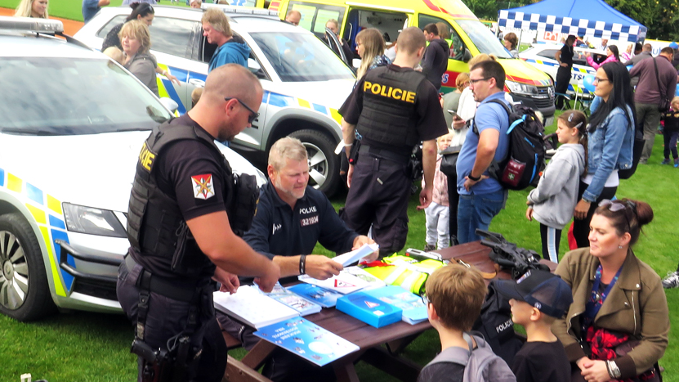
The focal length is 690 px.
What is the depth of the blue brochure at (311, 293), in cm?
356.4
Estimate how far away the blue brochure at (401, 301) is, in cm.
356.4
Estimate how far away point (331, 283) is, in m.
3.688
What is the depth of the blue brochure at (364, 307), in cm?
336.5
